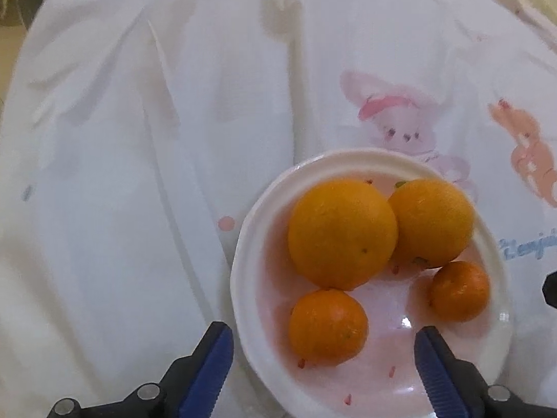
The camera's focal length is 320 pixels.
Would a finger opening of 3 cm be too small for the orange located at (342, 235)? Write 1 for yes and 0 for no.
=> 1
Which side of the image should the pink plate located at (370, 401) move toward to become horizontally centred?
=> left
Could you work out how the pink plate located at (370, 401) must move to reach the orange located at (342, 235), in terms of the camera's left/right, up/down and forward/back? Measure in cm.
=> 2.0 cm to the left; 10.2 cm up; 1.6 cm back
